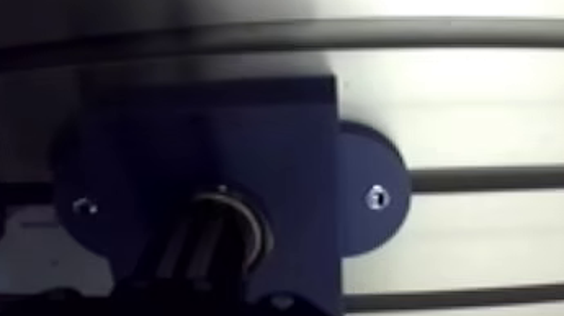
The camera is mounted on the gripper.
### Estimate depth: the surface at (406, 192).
192 mm.

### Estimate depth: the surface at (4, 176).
212 mm.

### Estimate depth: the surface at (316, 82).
181 mm.

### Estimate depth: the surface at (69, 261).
224 mm.

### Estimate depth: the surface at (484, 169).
204 mm.

